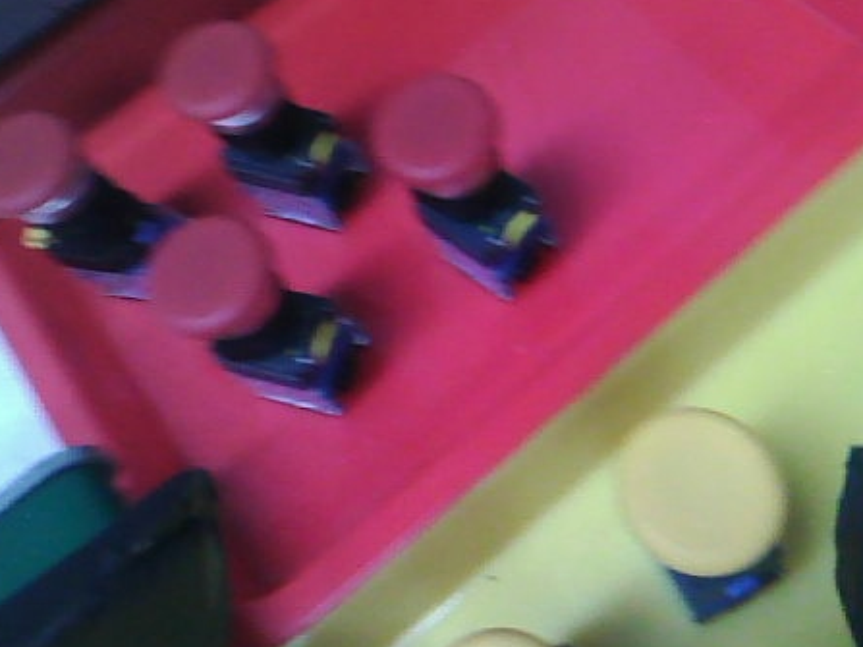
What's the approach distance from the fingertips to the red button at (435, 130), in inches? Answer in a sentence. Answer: The forward distance from the fingertips along the tool axis to the red button at (435, 130) is 6.7 inches.
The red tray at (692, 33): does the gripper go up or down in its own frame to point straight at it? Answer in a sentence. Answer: For pointing at the red tray at (692, 33), the required vertical shift in the end effector's frame is up.
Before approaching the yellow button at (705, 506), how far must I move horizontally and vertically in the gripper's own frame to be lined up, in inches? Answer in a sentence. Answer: To center the yellow button at (705, 506) on the tool axis, the gripper moves 1.5 inches right and 2.1 inches down.
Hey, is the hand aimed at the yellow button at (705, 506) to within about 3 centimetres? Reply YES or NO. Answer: NO.
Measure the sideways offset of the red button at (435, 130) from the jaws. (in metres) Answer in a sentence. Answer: The left/right displacement of the red button at (435, 130) relative to the tool tip is 0.029 metres left.
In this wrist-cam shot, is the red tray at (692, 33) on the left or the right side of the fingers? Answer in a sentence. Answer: The lateral correction needed for the red tray at (692, 33) is to the right.
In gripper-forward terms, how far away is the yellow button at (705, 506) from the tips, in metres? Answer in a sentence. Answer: Along where the gripper points, the separation between its tips and the yellow button at (705, 506) is 0.086 metres.
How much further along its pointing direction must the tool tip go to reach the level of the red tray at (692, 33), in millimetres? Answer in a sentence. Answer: Only counting the approach direction, the red tray at (692, 33) is forward of the fingertip plane by 277 millimetres.
